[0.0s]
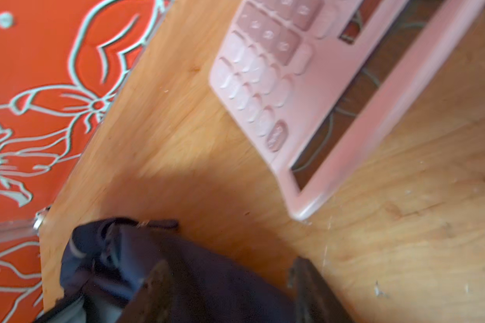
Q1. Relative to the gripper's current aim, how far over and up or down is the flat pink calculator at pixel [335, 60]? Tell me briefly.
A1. Approximately 2.1 inches to the right and 2.1 inches up.

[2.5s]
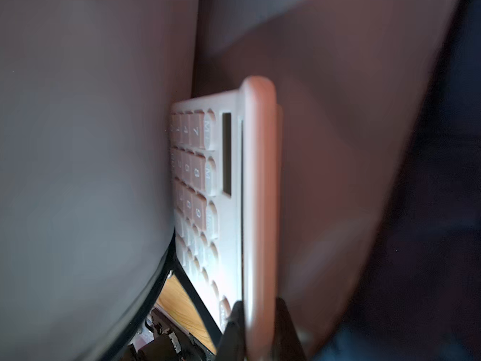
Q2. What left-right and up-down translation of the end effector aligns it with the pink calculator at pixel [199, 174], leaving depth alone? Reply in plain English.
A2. Needs 1.1 inches to the left and 1.3 inches up to point at the pink calculator at pixel [199, 174].

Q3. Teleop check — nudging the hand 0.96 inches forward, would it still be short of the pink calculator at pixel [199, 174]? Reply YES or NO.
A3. YES

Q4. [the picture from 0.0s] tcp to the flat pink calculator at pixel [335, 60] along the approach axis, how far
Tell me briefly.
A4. Approx. 2.8 inches.

